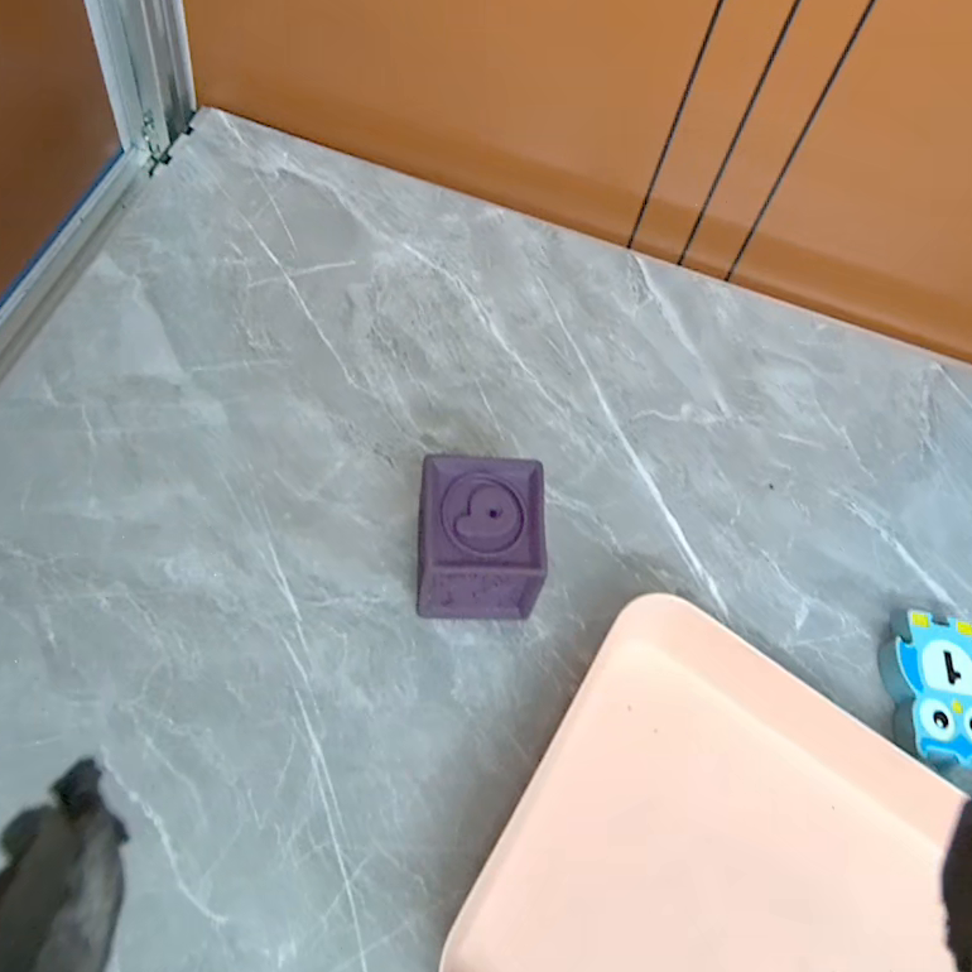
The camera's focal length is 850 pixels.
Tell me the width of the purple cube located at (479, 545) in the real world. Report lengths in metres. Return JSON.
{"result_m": 0.055}
